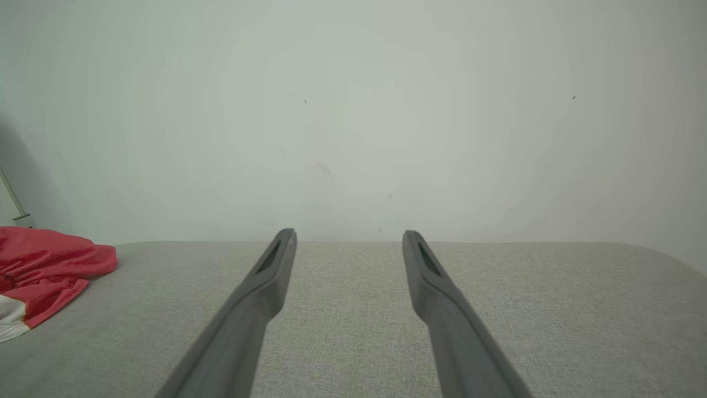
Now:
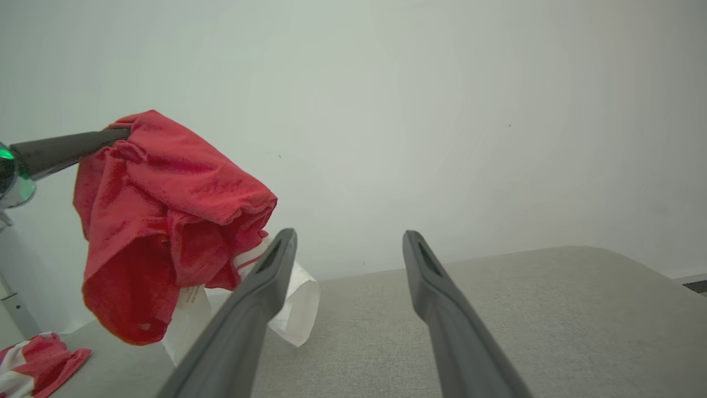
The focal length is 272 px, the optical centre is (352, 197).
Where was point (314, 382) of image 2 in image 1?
[325, 355]
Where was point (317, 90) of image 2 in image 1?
[357, 27]
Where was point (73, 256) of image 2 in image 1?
[87, 182]
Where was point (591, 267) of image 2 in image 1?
[653, 272]
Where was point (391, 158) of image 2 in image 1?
[430, 118]
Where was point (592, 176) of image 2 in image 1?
[654, 170]
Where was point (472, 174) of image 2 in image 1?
[519, 149]
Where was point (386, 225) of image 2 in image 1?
[411, 192]
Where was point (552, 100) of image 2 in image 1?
[631, 73]
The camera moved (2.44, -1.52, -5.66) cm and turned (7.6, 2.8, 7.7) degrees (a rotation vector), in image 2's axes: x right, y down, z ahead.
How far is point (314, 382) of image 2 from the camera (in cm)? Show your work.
In image 1: (325, 355)
Lens distortion: small
Corrected for the turn = (325, 355) rotated by (-7.6, -2.8, -7.7) degrees = (335, 412)
Disparity in y = 412 − 382 = 30 px
Pixels from centre = 412 − 197 = 215 px
Depth = (focal length × move down − pixels from centre × move ahead) / disparity = (272 × (-1.52) − 215 × (-5.66)) / 30 = (-413.44 − (-1216.9)) / 30 = 803.46 / 30 = 26.8 cm
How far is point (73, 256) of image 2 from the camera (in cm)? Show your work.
In image 1: (87, 182)
Lens distortion: too large to triangulate
Estimated depth ≈ 86.3 cm
